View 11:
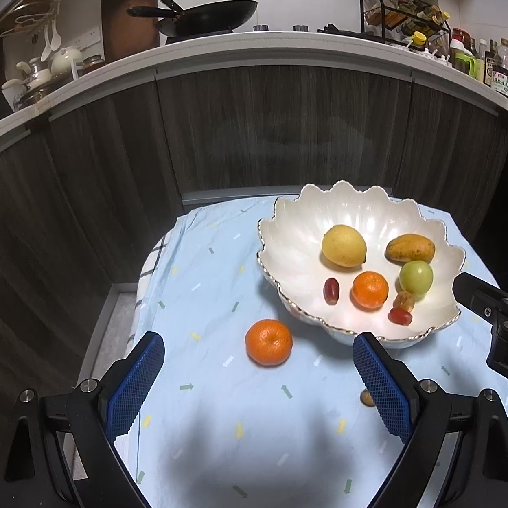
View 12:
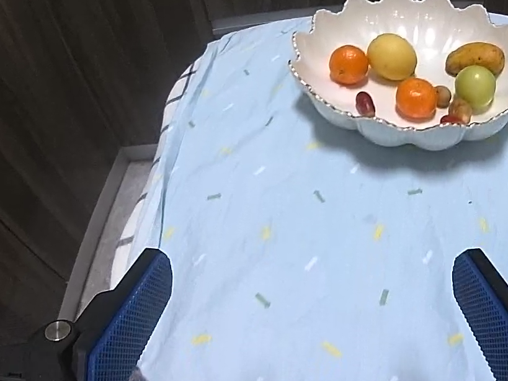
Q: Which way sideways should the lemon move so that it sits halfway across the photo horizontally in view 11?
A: left
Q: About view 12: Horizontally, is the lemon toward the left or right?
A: right
